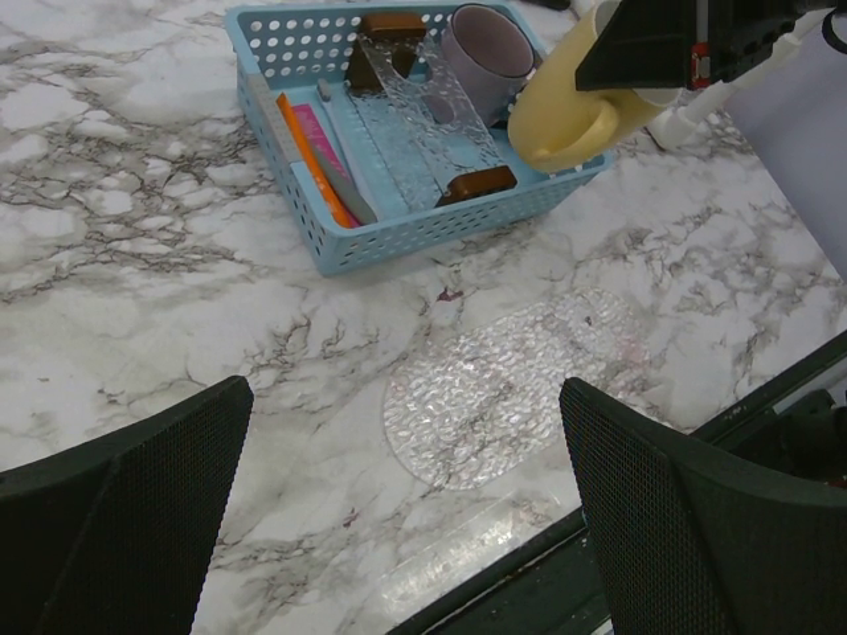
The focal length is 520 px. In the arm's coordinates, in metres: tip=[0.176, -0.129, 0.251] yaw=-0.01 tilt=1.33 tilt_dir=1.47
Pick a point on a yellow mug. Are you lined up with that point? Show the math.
Yellow mug: pixel (563, 126)
Spot straight below the gripper: (293, 492)
Error right in the picture ~ 0.132 m
Error up in the picture ~ 0.222 m
Picture right, in the arm's axes = (cos(yaw), sin(yaw)) = (cos(-0.01), sin(-0.01)) = (1.000, -0.010)
Picture up, in the arm's axes = (-sin(yaw), cos(yaw)) = (0.010, 1.000)
Move = error right * picture right + error up * picture up = 0.132 * (1.000, -0.010) + 0.222 * (0.010, 1.000) = (0.134, 0.221) m
Target = tip + move = (0.176, -0.129) + (0.134, 0.221) = (0.310, 0.092) m
Length of the move = sqrt(0.134**2 + 0.221**2) = 0.258 m
Lined up (within 0.02 m)? 0.258 >= 0.02, so no
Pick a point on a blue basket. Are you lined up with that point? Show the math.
Blue basket: pixel (295, 45)
Spot straight below the gripper: (293, 492)
Error right in the picture ~ -0.045 m
Error up in the picture ~ 0.359 m
Picture right, in the arm's axes = (cos(yaw), sin(yaw)) = (cos(-0.01), sin(-0.01)) = (1.000, -0.010)
Picture up, in the arm's axes = (-sin(yaw), cos(yaw)) = (0.010, 1.000)
Move = error right * picture right + error up * picture up = -0.045 * (1.000, -0.010) + 0.359 * (0.010, 1.000) = (-0.041, 0.359) m
Target = tip + move = (0.176, -0.129) + (-0.041, 0.359) = (0.135, 0.230) m
Length of the move = sqrt((-0.041)**2 + 0.359**2) = 0.361 m
Lined up (within 0.02 m)? 0.361 >= 0.02, so no
